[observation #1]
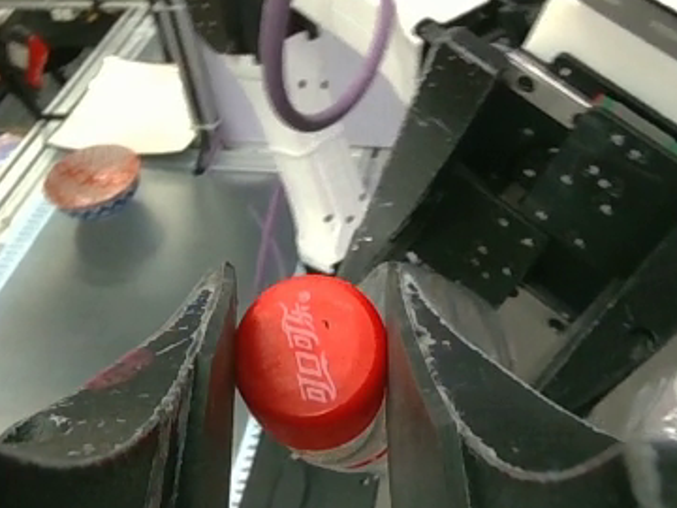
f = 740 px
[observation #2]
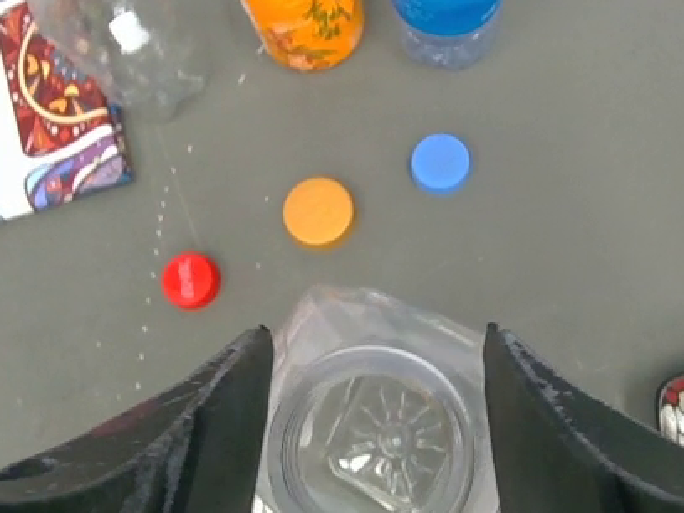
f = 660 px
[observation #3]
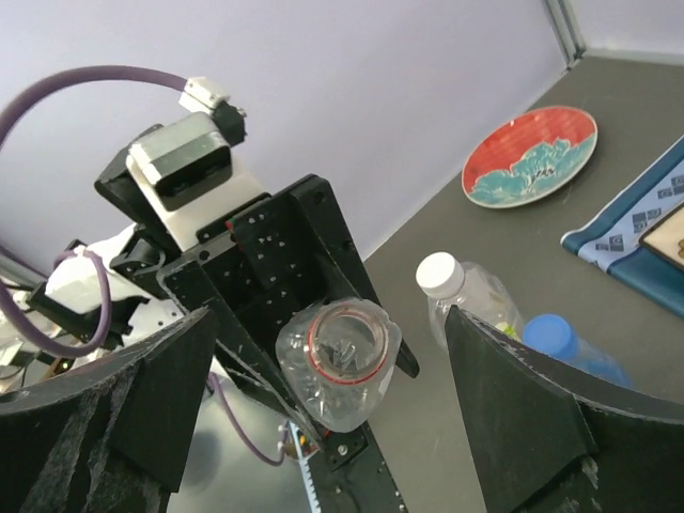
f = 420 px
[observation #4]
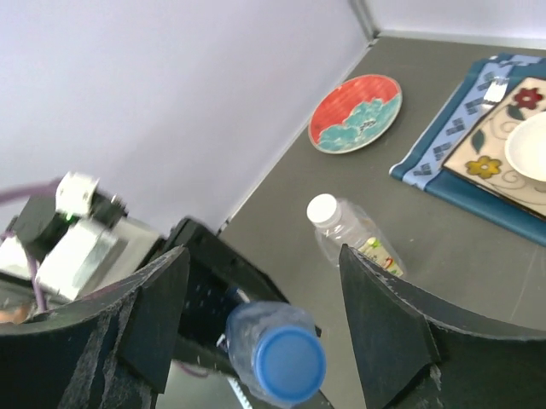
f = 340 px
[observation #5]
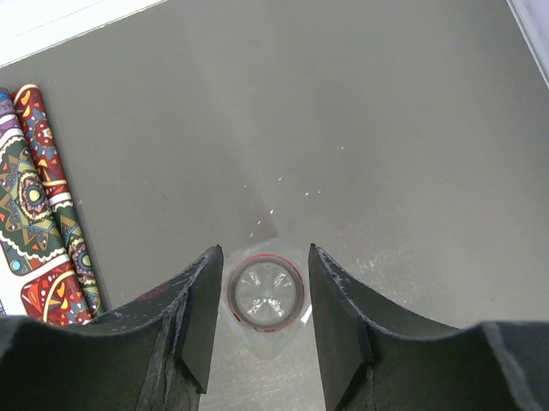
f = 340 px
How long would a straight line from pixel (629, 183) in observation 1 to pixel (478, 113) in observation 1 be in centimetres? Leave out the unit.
4.7
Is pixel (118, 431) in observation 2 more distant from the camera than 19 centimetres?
no
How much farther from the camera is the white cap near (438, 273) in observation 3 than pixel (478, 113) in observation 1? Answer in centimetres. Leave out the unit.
15.8
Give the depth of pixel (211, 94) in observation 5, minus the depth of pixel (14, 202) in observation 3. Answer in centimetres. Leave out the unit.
-37.5
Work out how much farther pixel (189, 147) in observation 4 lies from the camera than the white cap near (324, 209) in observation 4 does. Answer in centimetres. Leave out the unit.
38.0
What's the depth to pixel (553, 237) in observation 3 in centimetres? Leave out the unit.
59.1
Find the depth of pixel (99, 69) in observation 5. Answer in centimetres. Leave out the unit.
29.6
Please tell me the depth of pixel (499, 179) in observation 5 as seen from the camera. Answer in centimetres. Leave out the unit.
27.5
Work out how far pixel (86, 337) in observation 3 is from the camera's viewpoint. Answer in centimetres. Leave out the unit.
51.3
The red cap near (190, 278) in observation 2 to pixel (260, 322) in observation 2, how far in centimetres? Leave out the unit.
4.4
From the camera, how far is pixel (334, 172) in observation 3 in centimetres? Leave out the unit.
81.1
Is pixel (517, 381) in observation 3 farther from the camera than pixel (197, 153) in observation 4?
no
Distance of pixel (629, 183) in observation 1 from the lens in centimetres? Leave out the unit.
20.7
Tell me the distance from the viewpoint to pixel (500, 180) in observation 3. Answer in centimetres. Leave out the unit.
70.8
